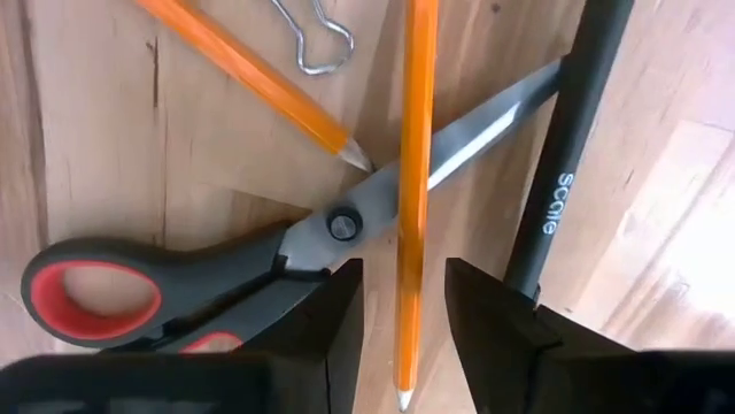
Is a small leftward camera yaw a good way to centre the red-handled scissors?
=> Yes
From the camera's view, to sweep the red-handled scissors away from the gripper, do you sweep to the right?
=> No
